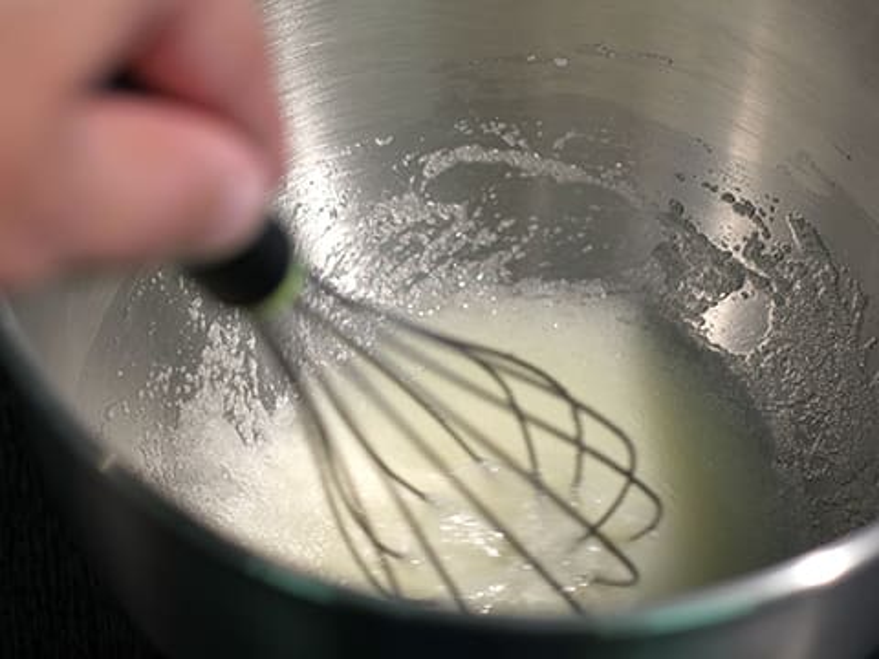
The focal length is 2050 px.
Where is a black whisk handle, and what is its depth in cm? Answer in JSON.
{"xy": [249, 270], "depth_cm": 47.6}
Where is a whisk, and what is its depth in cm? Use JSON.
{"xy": [429, 423], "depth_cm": 64.6}
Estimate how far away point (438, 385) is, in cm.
65.1
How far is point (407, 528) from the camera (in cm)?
61.6
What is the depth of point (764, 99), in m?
0.634
